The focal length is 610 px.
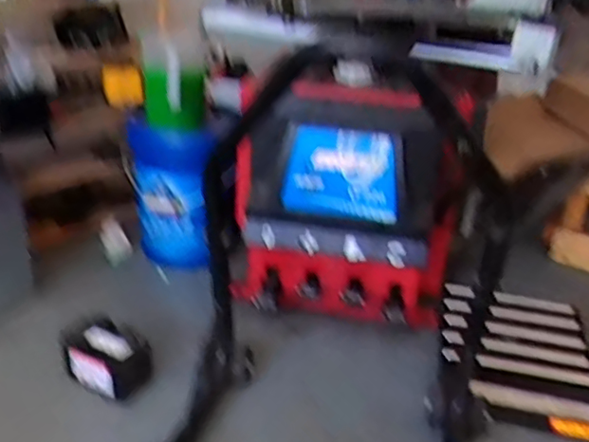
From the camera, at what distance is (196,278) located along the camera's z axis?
1546mm

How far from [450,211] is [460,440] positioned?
52.9 centimetres

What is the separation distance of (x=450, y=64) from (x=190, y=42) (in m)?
0.786

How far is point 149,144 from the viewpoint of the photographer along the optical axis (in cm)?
151.4

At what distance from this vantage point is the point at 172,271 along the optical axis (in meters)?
1.580

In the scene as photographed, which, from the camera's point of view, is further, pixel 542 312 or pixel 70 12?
pixel 70 12

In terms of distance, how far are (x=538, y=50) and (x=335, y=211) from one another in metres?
0.492

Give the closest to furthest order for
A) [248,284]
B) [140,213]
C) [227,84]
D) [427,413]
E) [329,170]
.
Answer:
1. [427,413]
2. [329,170]
3. [248,284]
4. [140,213]
5. [227,84]

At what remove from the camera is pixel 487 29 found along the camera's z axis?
46.43 inches

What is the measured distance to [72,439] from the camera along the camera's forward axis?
1043mm

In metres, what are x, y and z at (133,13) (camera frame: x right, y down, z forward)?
(-0.493, -0.633, 1.866)

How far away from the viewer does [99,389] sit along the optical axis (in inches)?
44.94

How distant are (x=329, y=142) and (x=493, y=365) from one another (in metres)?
0.568

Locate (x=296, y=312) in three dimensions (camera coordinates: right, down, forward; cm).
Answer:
(0.4, 20.9, 139.4)

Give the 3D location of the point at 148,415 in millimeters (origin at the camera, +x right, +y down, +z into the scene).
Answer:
(-261, 348, 1090)

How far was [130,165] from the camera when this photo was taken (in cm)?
156.0

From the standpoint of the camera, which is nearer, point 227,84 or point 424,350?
point 424,350

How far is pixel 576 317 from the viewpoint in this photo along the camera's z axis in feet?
4.695

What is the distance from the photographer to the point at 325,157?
125.8 centimetres

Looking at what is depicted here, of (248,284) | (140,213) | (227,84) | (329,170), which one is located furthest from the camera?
(227,84)

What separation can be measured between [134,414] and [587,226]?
4.408 feet

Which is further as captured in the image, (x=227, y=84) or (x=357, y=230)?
(x=227, y=84)

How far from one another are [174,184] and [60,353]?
502 millimetres
